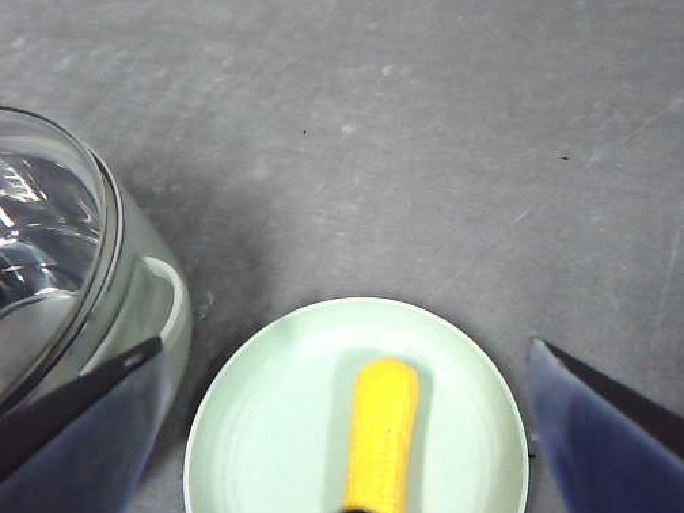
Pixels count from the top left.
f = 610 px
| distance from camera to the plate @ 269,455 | 388 mm |
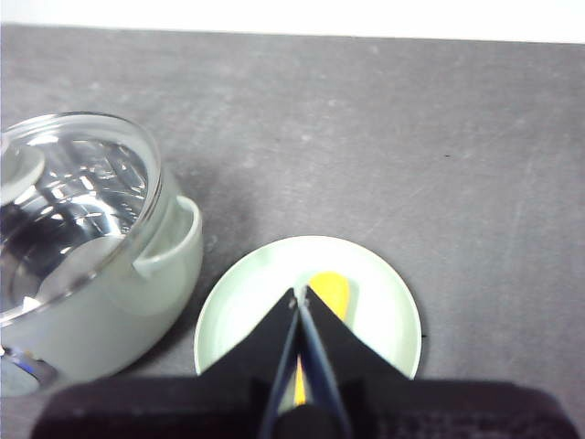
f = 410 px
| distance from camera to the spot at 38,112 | 693 mm |
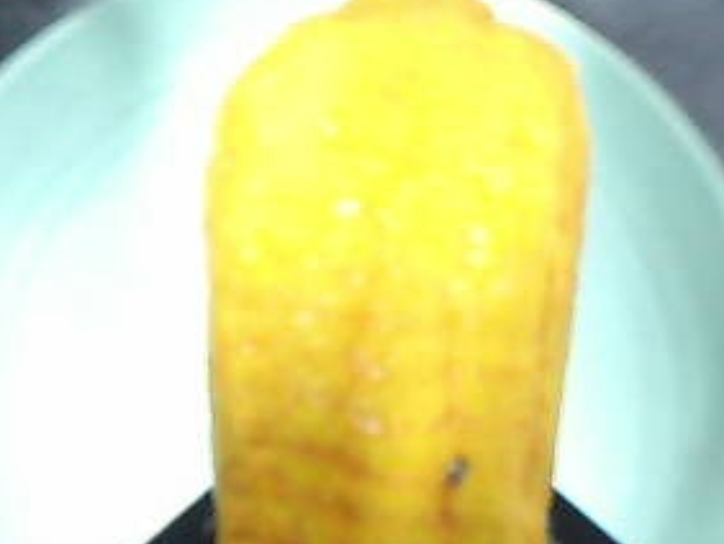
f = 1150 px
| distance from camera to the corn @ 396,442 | 89 mm |
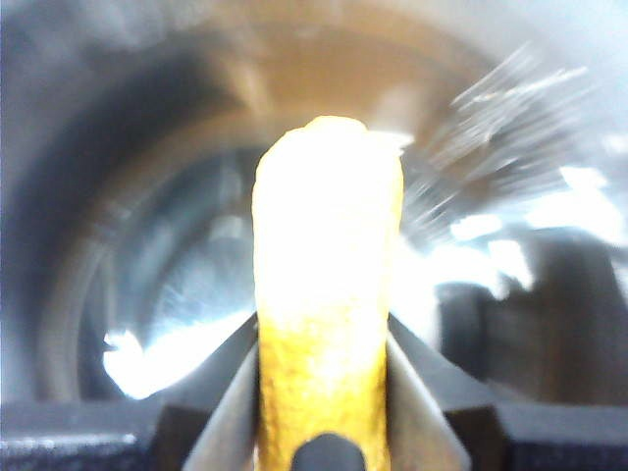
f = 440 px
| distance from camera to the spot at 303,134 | 100 mm |
